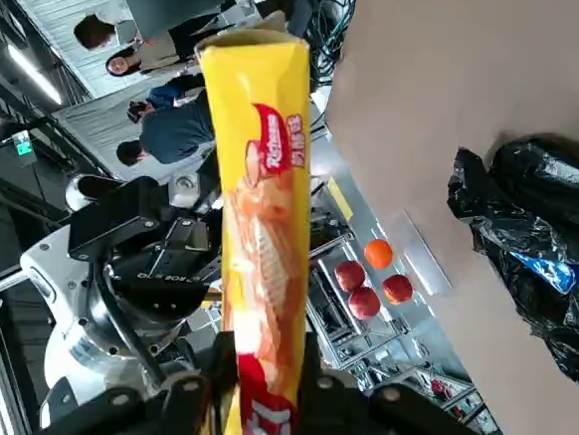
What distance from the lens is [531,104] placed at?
500mm

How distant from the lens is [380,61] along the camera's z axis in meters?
0.783

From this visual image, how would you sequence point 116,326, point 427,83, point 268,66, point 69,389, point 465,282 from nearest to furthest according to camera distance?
point 268,66 < point 116,326 < point 69,389 < point 427,83 < point 465,282

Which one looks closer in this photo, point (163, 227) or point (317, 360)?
point (317, 360)

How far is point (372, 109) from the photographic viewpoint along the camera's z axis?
0.905m

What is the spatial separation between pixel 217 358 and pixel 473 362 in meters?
1.080

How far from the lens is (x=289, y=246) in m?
0.111

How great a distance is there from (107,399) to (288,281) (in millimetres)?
58

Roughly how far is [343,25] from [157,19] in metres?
0.510

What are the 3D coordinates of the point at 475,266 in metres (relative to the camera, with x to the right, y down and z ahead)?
(0.387, 0.102, 0.801)

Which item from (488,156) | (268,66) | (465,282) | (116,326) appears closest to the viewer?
(268,66)

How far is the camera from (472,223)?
0.543 meters

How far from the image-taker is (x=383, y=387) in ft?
0.351

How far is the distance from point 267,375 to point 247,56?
0.091 meters

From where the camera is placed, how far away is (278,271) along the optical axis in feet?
0.366

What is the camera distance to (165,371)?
258mm

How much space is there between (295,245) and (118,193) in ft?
0.665

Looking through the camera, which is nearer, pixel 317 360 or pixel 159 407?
pixel 159 407

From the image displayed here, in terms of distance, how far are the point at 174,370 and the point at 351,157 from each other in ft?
3.282

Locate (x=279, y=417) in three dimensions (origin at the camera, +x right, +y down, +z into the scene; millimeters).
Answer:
(-3, 62, 118)

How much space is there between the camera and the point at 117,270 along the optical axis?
0.279 m

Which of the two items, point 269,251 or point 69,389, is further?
point 69,389

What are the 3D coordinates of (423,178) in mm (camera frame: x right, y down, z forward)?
(291, -84, 834)
